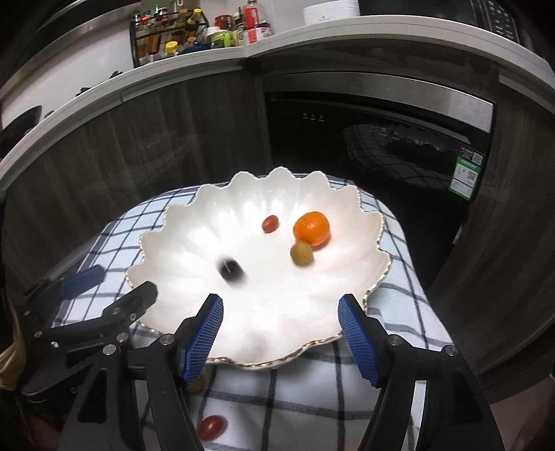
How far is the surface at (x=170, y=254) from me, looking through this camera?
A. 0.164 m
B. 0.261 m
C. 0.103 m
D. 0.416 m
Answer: B
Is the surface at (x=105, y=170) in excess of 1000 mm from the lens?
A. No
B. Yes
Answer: A
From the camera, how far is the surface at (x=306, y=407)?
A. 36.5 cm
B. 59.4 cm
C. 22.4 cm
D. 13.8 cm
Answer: D
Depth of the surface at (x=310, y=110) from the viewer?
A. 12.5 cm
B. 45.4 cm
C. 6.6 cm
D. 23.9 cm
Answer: B
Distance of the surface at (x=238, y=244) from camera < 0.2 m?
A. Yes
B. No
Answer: B
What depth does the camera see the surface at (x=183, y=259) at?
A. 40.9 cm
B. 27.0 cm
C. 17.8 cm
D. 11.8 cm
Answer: B
